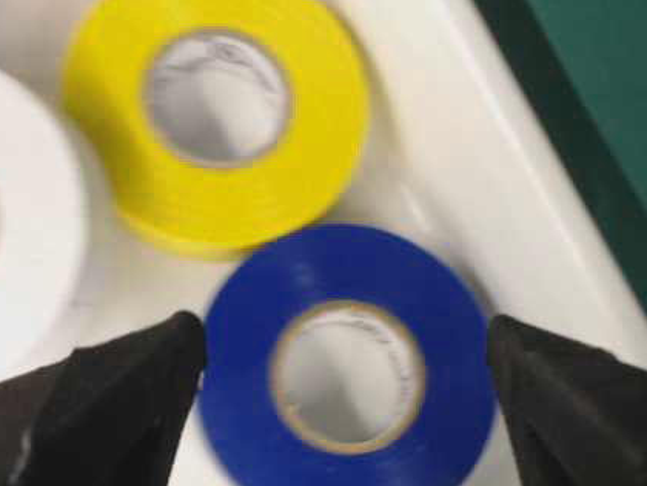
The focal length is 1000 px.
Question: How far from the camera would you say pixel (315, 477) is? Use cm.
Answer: 22.6 centimeters.

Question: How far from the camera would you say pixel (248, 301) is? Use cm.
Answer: 23.4 centimeters.

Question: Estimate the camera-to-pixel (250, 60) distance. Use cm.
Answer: 25.5 centimeters.

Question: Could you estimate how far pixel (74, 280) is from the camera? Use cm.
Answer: 22.4 centimeters.

